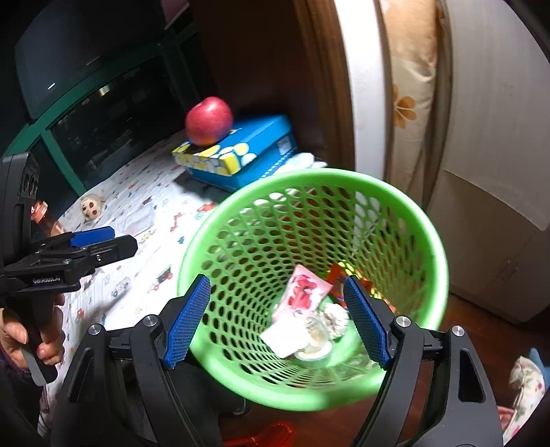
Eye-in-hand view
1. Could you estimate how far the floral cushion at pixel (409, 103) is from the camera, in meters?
0.410 m.
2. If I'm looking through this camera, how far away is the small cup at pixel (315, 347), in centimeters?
29.5 cm.
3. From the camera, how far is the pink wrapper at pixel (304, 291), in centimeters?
36.8 cm.
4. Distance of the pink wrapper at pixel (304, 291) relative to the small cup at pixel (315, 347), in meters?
0.107 m.
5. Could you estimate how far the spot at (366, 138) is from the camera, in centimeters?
48.4 cm.
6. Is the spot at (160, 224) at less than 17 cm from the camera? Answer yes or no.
No.
